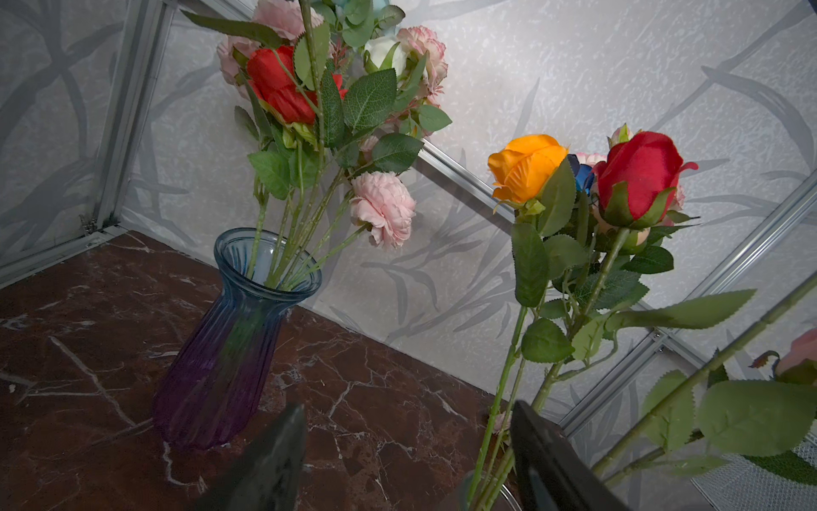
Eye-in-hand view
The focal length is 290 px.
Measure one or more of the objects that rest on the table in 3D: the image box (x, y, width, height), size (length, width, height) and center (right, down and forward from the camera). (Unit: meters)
clear glass vase: [152, 228, 170, 221], [0.100, 0.074, 0.217], [-0.197, 0.096, 0.301] m

